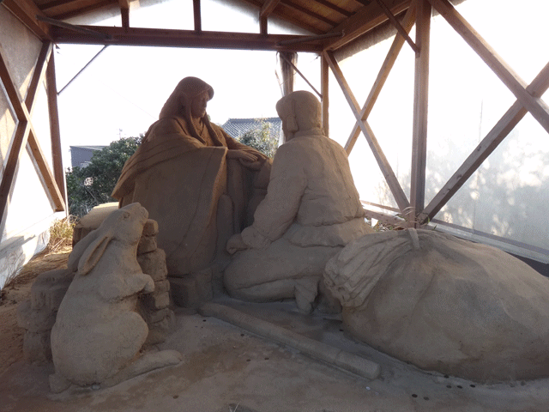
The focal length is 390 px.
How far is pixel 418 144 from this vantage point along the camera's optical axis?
5500 millimetres

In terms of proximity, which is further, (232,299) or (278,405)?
(232,299)

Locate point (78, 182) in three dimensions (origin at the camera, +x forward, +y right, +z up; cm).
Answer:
(838, -425, 51)

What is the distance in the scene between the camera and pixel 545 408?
1833 millimetres

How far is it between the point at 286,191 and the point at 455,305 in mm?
1434

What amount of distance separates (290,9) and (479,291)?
6322mm

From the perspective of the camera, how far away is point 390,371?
2.21 meters

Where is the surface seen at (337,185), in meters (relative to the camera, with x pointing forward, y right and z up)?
(3.09, 0.50, 0.16)

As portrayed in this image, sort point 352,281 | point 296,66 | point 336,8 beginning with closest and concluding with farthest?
point 352,281 < point 336,8 < point 296,66

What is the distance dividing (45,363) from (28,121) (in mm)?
4495

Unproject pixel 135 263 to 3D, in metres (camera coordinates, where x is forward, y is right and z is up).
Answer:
(2.40, -0.86, -0.36)

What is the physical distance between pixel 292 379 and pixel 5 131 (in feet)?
17.2

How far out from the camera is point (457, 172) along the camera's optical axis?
5.00 m

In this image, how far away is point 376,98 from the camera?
6574 mm

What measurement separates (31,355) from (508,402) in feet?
8.91

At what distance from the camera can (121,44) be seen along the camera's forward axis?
20.9 feet

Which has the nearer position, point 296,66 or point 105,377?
point 105,377

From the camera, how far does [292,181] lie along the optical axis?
301 cm

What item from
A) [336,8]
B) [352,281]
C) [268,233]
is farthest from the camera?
[336,8]

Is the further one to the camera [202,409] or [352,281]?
[352,281]

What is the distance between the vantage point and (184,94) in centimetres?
366

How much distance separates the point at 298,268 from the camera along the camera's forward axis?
2941 mm

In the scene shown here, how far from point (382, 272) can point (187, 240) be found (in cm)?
157
